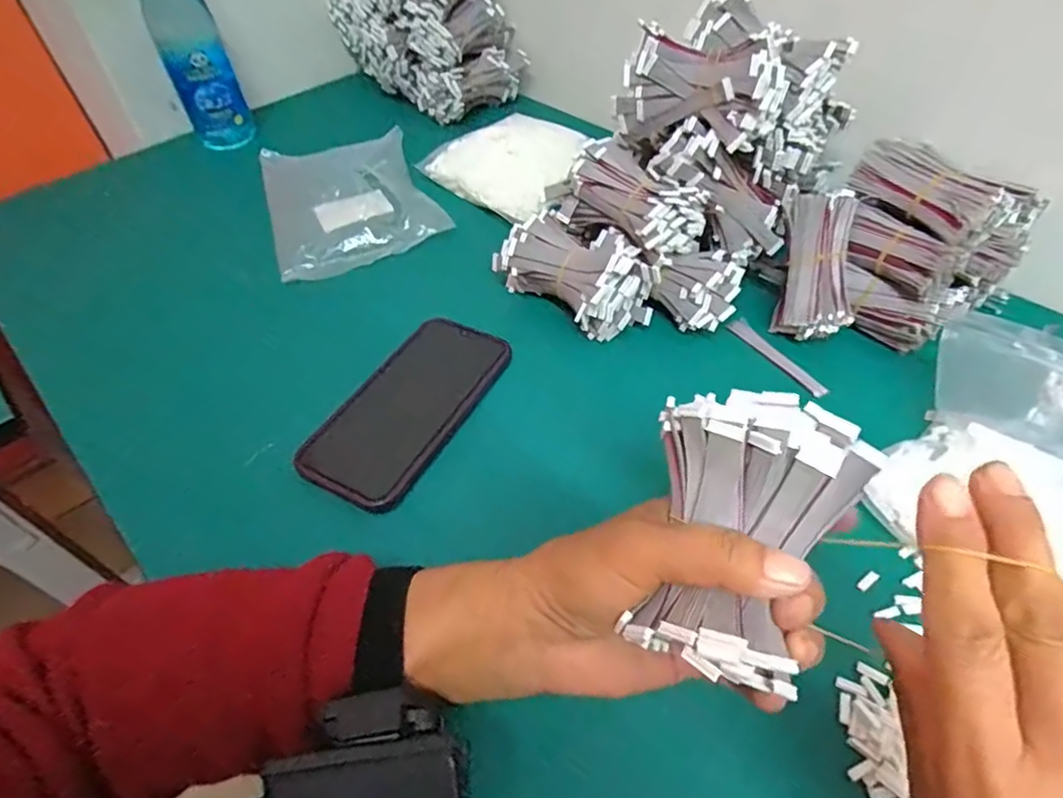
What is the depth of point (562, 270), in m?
0.419
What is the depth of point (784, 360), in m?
0.431
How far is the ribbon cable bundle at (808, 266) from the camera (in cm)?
42.6
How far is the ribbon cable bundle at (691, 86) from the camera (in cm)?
40.1
